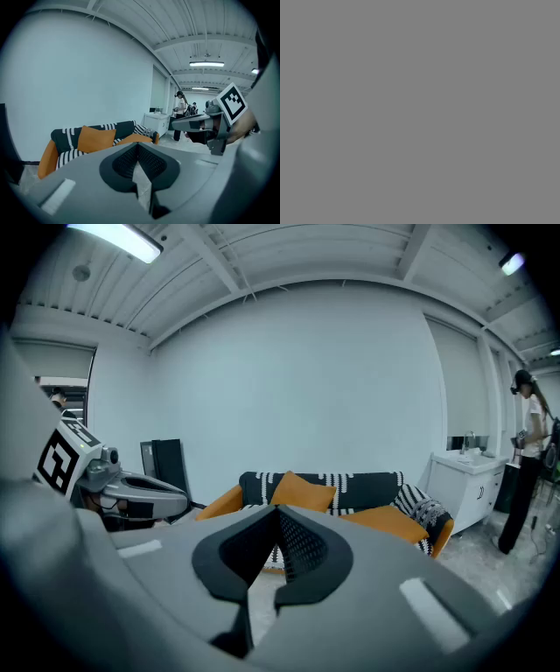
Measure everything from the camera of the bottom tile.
> How far is the leaning cushion at pixel (304, 491) from me, looking through this camera?
A) 0.89 m
B) 1.69 m
A)
> What's the camera's distance to the flat cushion at pixel (385, 521)?
A) 0.64 m
B) 0.35 m
C) 0.19 m
D) 1.18 m
A)
> Depth to point (345, 464), please.
A) 1.12 m
B) 2.37 m
A)
> hey which is further back, point (246, 471) or point (285, 493)
A) point (285, 493)
B) point (246, 471)
B)
> camera to point (189, 488) longer than camera to point (291, 472)?
A) Yes
B) No
A)
> Give me the range from the camera to point (185, 396).
A) 4.51 m
B) 1.48 m
C) 2.58 m
D) 0.84 m
B)
> Where along the depth axis is point (239, 467), counting from the camera?
A) 2.62 m
B) 1.36 m
B)
> Estimate the real-world distance between the leaning cushion at pixel (304, 491) and point (285, 493).
A) 0.17 m
B) 0.10 m
A)
